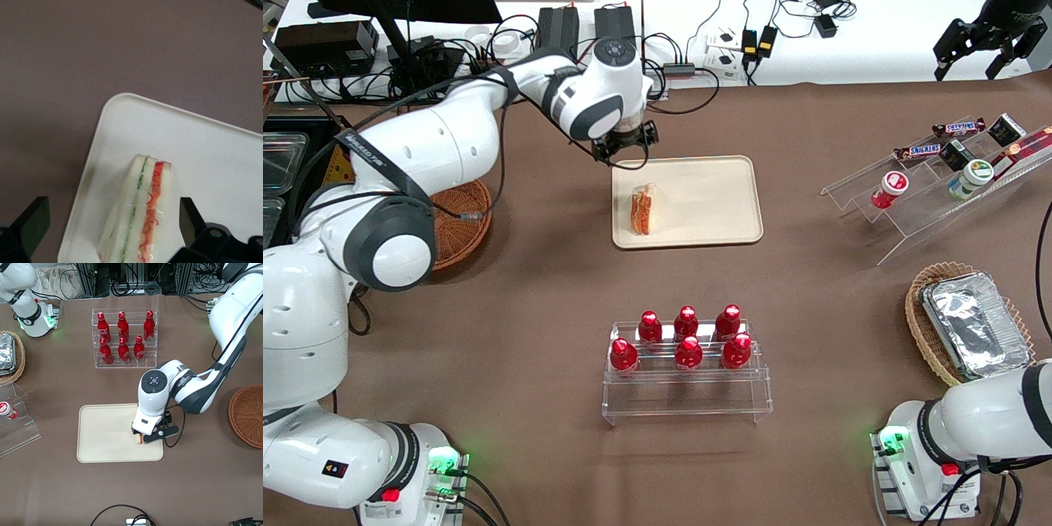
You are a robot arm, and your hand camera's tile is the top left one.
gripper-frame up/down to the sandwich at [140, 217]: down: 5.5 cm
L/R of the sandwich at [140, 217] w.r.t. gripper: right
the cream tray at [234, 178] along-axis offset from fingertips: 13.9 cm
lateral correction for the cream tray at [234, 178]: right: 15.5 cm
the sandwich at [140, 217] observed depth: 23.8 cm
